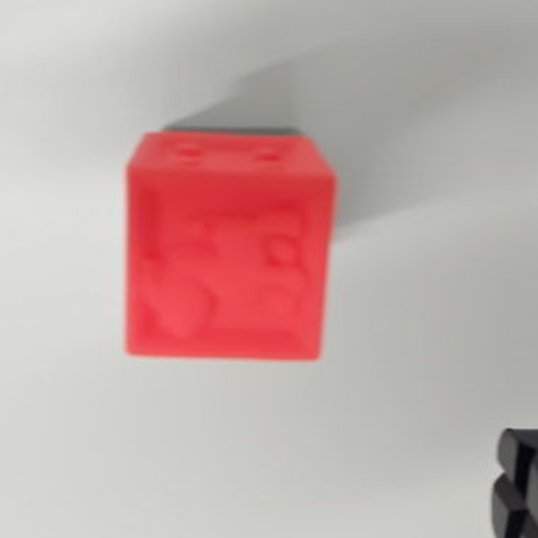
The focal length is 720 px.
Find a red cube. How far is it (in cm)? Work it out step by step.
Position in the image: (230, 210)
Edges: (128, 242), (328, 248)
Apparent size = √((328 − 128)² + (248 − 242)²) = 200 px
Physical size ≈ 5.3 cm
Depth = focal length × physical size / apparent size = 720 × 5.3 / 200 = 19.1 cm
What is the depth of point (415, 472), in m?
0.334
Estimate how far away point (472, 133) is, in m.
0.288
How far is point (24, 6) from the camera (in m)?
0.274
